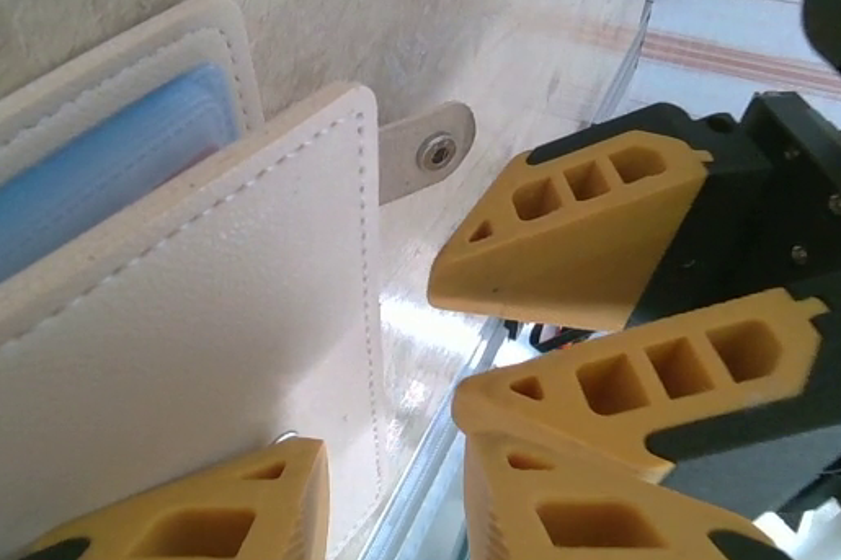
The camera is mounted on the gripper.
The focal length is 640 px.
tip-to-card holder located at (204, 325) offset: Left by 2.2 cm, up by 3.0 cm and back by 0.8 cm.
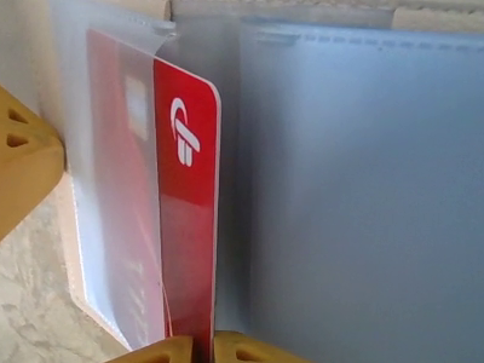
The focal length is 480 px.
tip-to-reddish credit card located at (186, 101) offset: Left by 0.3 cm, up by 5.1 cm and forward by 0.0 cm.
